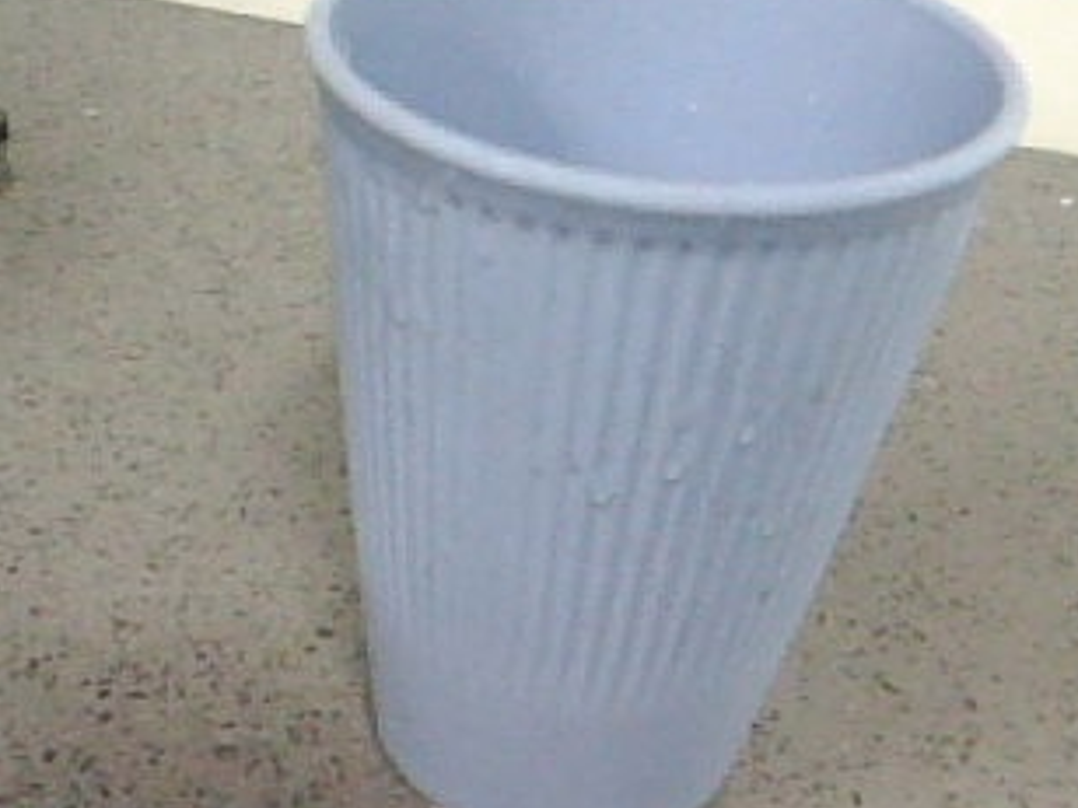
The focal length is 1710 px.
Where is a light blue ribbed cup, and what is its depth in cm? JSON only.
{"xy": [680, 218], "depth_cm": 16.5}
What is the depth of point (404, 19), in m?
0.214
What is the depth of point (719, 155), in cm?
22.8
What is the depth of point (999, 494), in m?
0.323
